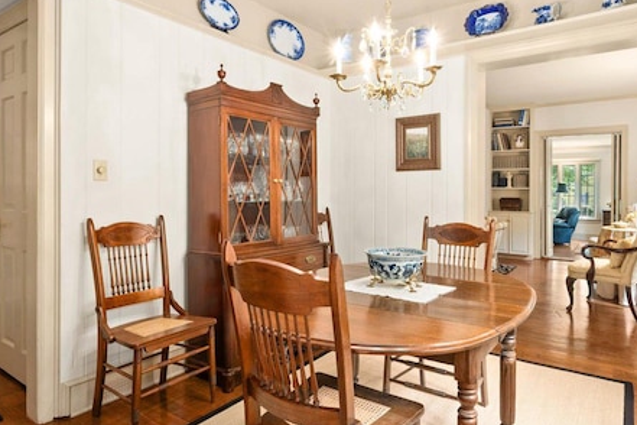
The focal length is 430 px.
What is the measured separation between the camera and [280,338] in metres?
1.20

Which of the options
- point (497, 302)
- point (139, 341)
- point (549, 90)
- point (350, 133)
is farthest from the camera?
point (549, 90)

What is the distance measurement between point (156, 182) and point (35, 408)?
1.32m

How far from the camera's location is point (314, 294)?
41.9 inches

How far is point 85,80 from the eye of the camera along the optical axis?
242 centimetres

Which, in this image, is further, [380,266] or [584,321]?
[584,321]

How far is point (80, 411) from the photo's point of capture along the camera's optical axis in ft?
7.95

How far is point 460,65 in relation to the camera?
3.27 metres

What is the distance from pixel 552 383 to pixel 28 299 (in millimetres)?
3002

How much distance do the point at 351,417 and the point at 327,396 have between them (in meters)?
0.37

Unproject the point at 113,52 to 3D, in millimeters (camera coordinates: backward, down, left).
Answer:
(-2520, -897, 1137)

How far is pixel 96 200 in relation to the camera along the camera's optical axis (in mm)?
2477

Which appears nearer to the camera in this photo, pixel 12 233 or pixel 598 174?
pixel 12 233

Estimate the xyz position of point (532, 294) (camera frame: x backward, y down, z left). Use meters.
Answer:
(-1.73, 0.34, -0.90)

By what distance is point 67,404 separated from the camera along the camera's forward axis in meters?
2.38

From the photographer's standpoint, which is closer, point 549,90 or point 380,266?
point 380,266

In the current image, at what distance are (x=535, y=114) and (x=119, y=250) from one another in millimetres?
6755

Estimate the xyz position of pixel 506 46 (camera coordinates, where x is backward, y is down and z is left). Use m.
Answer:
(-3.04, -1.22, -1.39)

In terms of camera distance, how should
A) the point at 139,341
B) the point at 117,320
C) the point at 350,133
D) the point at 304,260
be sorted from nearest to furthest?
the point at 139,341, the point at 117,320, the point at 304,260, the point at 350,133

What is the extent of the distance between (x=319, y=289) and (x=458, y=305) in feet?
2.48

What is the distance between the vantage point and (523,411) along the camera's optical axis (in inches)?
86.8

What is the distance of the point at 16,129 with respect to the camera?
2.67m

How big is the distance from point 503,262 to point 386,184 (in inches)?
151
